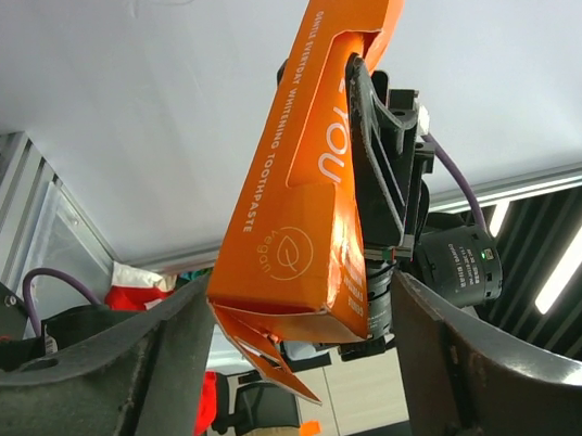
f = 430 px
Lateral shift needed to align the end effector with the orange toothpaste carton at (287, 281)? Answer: left by 0.003 m
